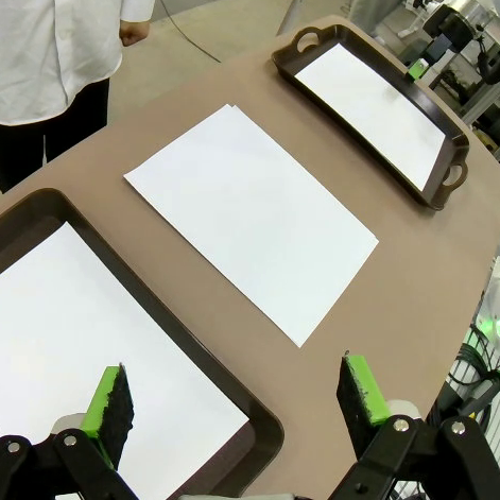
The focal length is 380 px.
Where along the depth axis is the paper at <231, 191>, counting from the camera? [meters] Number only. 0.497
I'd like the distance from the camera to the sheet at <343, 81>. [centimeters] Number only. 65.2
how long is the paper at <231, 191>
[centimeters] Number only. 30.0
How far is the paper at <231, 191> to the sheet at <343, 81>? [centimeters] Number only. 36.4
